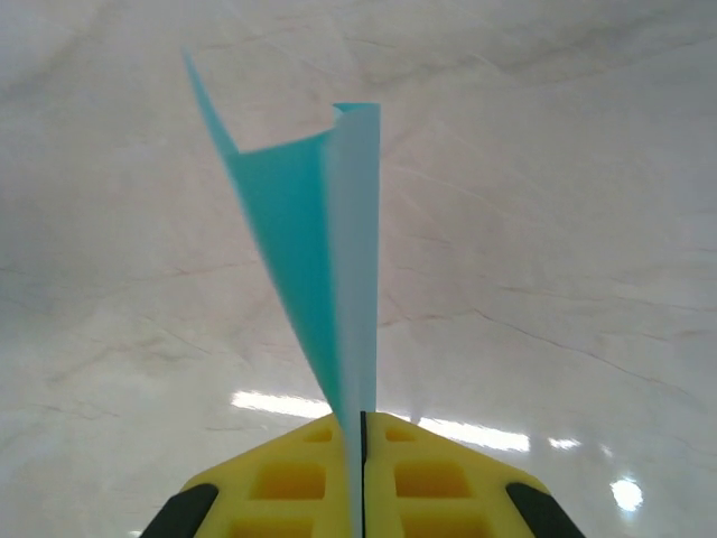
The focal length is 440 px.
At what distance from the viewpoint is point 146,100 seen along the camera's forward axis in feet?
0.839

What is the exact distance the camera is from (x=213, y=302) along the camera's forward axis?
262 millimetres

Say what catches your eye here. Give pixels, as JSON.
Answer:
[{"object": "paper plane", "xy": [301, 230]}]

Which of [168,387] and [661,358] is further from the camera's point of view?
[168,387]

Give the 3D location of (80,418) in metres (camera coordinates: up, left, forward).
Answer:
(-0.103, 0.189, 0.302)

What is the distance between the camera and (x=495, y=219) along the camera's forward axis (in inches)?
8.49

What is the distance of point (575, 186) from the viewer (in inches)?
8.06

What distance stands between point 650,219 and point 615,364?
70 millimetres

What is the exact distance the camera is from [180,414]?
28.0 cm

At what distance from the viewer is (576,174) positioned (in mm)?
204

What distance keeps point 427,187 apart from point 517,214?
1.79 inches

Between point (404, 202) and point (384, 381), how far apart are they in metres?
0.097

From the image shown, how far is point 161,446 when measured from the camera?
28.7 cm

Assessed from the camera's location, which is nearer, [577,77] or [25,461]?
[577,77]

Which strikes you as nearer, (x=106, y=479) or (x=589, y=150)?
(x=589, y=150)

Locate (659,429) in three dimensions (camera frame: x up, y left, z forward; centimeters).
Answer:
(-7.6, -14.7, 20.9)

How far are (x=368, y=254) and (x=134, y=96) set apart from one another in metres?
0.167

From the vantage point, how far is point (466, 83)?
21.1 centimetres
